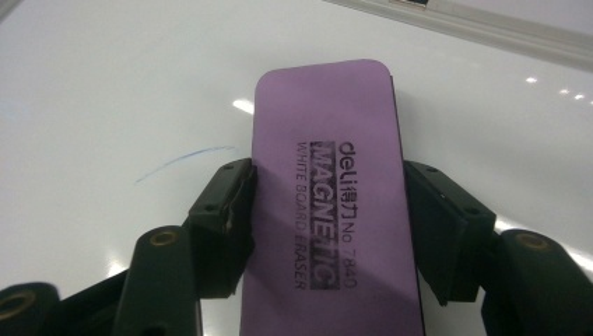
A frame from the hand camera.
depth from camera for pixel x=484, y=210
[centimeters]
Approx. 6.7 cm
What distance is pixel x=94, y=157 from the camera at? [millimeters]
Approx. 150 mm
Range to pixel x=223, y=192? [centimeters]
Approx. 7.6 cm
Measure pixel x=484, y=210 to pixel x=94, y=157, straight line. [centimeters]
Approx. 16.5 cm
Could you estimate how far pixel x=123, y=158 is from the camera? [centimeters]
Approx. 14.7 cm
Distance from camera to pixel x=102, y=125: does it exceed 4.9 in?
Yes
